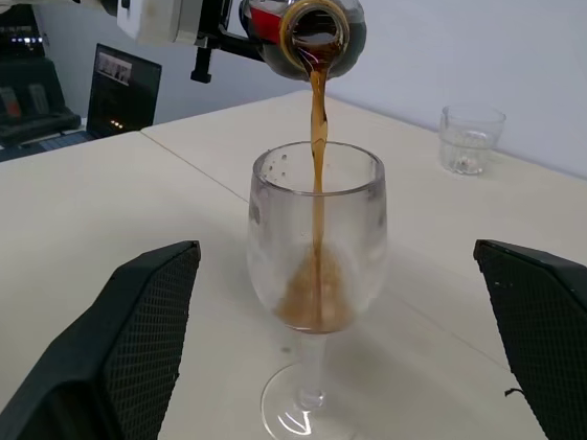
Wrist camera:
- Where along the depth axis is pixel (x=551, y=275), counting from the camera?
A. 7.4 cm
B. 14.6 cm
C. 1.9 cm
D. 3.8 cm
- A. 7.4 cm
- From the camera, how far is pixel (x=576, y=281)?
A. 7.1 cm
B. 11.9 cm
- A. 7.1 cm
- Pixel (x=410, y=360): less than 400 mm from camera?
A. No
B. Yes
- B. Yes
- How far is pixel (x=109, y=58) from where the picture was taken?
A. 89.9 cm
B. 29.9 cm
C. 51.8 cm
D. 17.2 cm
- A. 89.9 cm
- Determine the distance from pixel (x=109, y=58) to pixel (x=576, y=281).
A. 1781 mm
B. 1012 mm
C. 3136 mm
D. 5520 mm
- B. 1012 mm
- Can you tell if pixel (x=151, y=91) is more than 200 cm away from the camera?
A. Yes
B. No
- B. No
